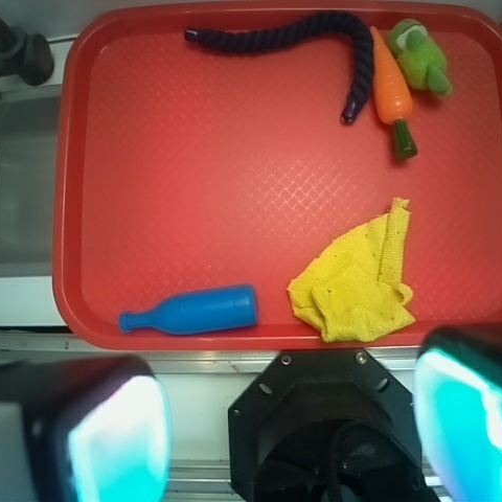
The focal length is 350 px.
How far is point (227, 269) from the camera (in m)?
0.293
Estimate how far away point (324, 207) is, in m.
0.299
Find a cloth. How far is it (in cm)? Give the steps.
Location: (351, 295)
Opposite edges: (301, 273), (402, 268)
Size in pixels = √((402 - 301)² + (273 - 268)²) = 101 px
Physical size ≈ 8.3 cm
Depth = focal length · physical size / size in pixels = 350 · 8.3 / 101 = 28.8 cm
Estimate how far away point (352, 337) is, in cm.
27.2
